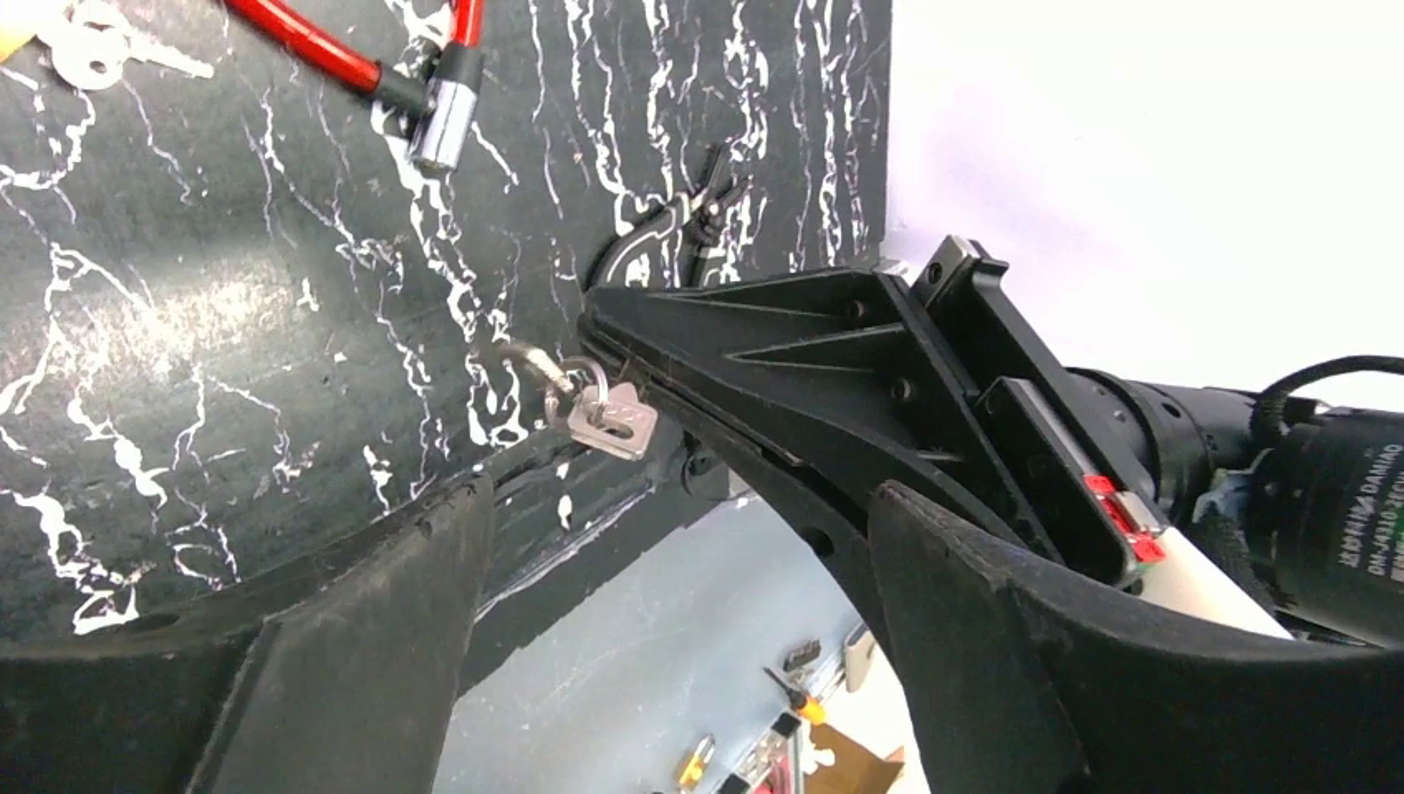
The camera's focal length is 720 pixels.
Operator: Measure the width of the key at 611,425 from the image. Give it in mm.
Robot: 19 millimetres
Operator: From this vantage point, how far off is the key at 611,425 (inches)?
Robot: 6.4 inches
